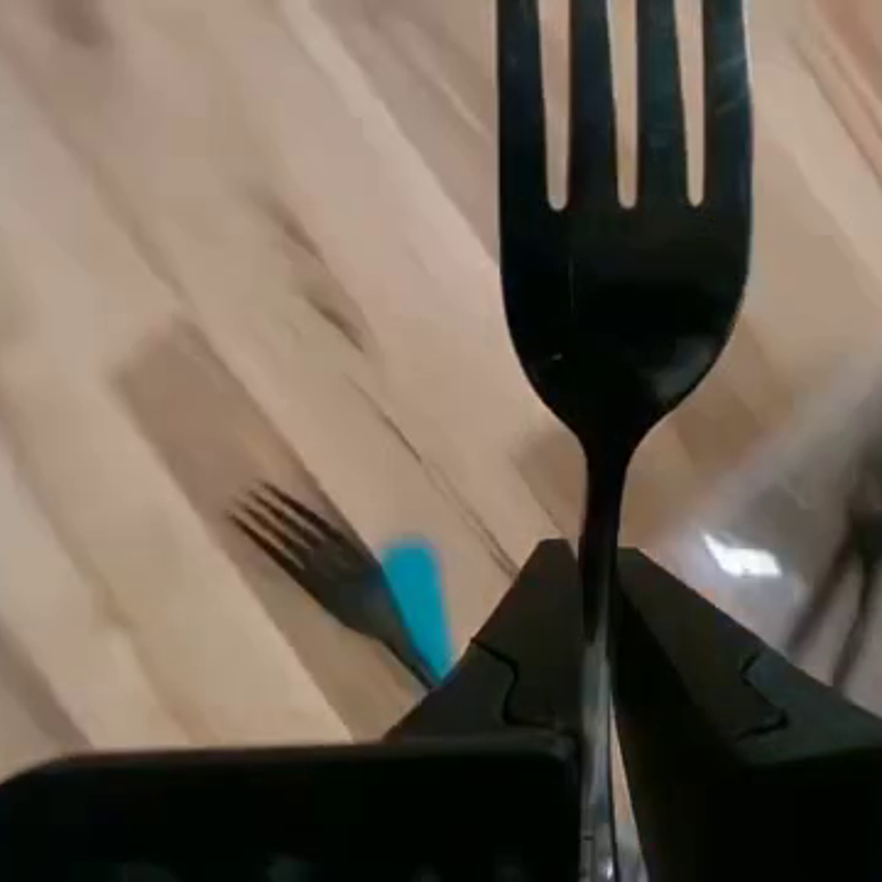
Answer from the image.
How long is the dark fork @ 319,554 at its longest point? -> Approx. 7.3 centimetres
